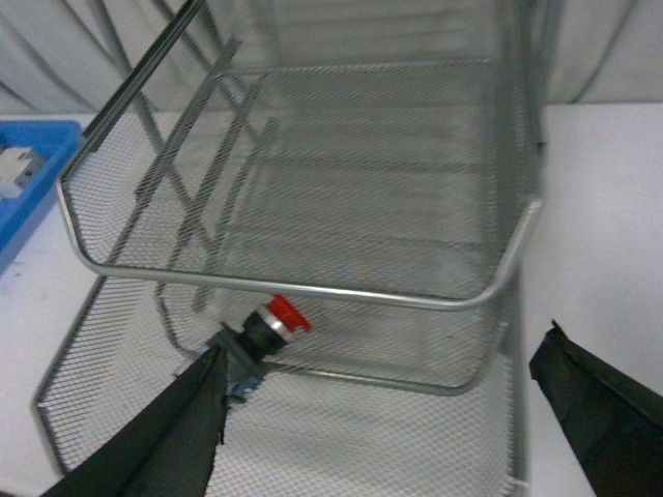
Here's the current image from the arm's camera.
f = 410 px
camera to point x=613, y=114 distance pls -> About 0.444 metres
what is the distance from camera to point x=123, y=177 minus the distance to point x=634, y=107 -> About -0.158 metres
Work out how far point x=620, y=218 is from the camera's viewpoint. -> About 0.375 metres
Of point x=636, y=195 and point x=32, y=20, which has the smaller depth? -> Point x=636, y=195
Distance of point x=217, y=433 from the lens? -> About 0.092 metres
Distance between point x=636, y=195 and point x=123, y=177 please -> About 0.444 metres
